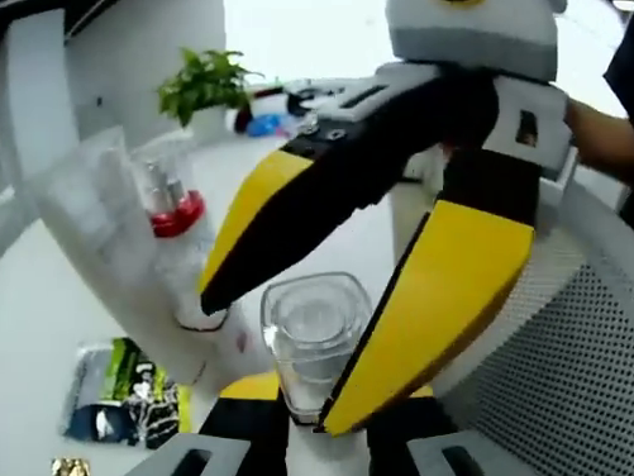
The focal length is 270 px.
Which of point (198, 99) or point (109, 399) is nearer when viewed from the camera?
point (109, 399)

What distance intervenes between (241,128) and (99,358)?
90.5cm

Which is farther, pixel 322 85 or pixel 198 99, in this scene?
pixel 322 85

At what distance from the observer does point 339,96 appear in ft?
0.314

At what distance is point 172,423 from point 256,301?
0.140 metres

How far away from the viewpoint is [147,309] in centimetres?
11.1

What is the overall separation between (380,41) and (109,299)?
2.356 m

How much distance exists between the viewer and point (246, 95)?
836 mm

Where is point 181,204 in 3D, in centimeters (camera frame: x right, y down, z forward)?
(-7.9, -2.1, 14.2)

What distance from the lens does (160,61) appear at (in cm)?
178.7

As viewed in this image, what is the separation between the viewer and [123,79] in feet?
5.998

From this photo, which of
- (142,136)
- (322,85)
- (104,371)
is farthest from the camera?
(142,136)

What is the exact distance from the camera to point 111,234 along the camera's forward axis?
9.3 cm

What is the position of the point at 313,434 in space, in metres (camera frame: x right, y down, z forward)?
(-0.003, 0.132, 0.146)

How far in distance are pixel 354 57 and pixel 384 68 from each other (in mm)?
2202

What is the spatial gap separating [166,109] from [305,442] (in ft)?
3.242

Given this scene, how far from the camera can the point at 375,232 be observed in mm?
337

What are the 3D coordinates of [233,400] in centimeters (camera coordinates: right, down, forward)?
(-3.0, 5.7, 7.9)

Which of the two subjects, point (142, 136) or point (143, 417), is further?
point (142, 136)

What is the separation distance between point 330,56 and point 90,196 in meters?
2.267

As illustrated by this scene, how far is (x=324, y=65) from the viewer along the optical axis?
6.099 ft

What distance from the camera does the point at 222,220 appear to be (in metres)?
0.384

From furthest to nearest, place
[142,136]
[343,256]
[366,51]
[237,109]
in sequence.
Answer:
[142,136] > [366,51] > [237,109] > [343,256]
